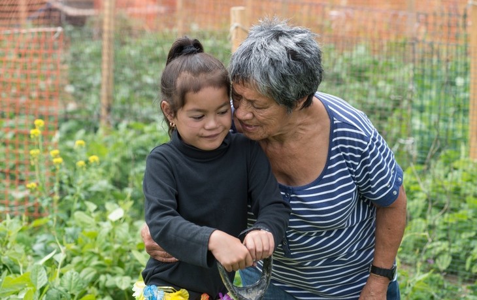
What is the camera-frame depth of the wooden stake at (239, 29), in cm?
408.2
